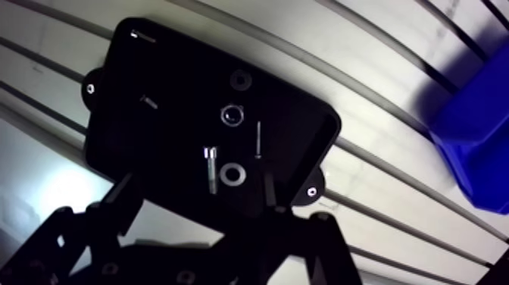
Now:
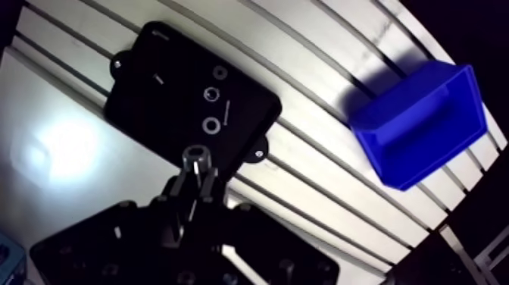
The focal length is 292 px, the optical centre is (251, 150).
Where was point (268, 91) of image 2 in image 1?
[315, 99]
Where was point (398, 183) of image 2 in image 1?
[498, 206]
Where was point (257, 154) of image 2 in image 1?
[309, 193]
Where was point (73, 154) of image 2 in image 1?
hidden
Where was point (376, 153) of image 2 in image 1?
[465, 168]
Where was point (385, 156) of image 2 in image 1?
[471, 167]
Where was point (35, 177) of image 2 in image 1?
hidden
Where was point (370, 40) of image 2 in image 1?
[442, 11]
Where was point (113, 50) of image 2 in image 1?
[83, 70]
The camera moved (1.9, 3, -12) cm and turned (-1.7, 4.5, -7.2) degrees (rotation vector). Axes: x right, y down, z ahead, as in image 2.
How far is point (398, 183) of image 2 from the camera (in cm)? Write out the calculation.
Same point in image 1: (498, 206)
Lens distortion: too large to triangulate
Depth by eye ≈ 33.8 cm
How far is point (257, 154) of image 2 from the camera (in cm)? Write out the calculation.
Same point in image 1: (309, 193)
Lens distortion: small
Without the rotation = (309, 193) rotated by (1.7, -4.5, 7.2) degrees = (280, 189)
Shift in y = 189 - 154 = 35 px
Pixels from centre = 189 - 150 = 39 px
Depth = (focal length * move down - pixels from centre * move ahead) / shift = (292 * 3 - 39 * (-12)) / 35 = (876 - (-468)) / 35 = 1344 / 35 = 38.4 cm
